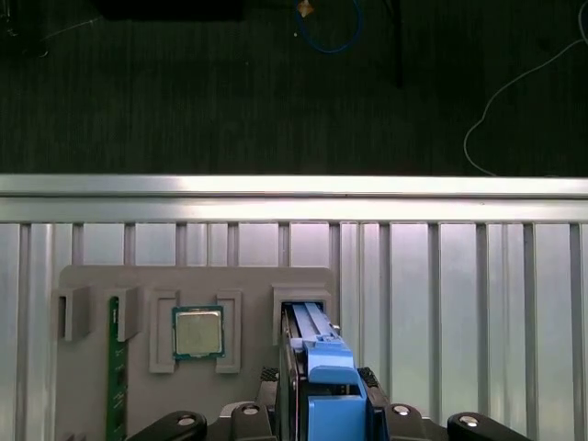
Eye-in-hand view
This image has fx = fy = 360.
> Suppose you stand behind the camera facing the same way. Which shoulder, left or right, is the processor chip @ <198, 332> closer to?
left
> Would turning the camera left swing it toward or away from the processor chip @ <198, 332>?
toward
